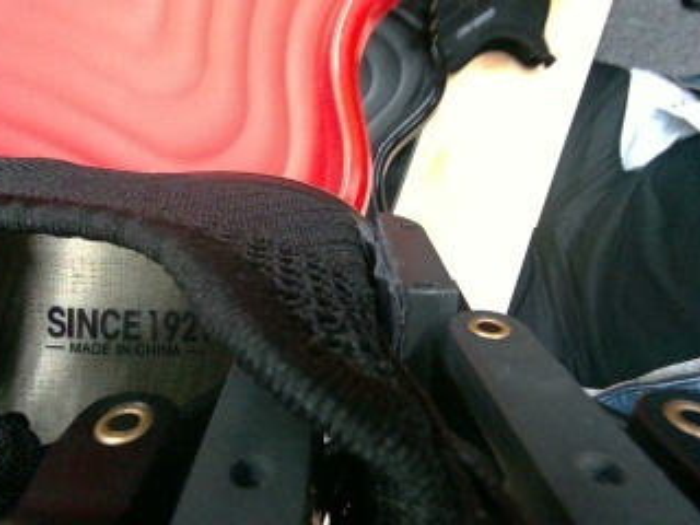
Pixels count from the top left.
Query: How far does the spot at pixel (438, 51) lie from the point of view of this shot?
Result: 17.9 inches.
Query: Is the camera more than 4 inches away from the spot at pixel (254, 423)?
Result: No.
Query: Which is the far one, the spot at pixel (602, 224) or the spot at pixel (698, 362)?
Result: The spot at pixel (602, 224).
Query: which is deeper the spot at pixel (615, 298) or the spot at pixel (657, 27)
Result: The spot at pixel (657, 27).
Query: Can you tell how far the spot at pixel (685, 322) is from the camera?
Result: 18.0 inches.
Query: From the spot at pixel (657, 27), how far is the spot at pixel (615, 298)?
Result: 38.0 inches.
